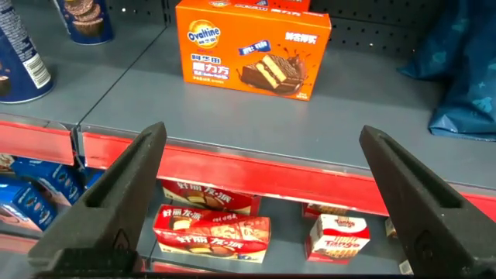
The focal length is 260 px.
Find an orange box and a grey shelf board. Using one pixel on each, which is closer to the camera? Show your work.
Orange box: at (252, 46), depth: about 29.8 cm
Grey shelf board: at (87, 67), depth: about 36.0 cm
Comparison: 29.8 < 36.0
Closer: orange box
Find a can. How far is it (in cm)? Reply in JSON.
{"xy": [26, 81], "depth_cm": 28.8}
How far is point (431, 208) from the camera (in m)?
0.08
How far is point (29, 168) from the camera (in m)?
0.55
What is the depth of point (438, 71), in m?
0.42
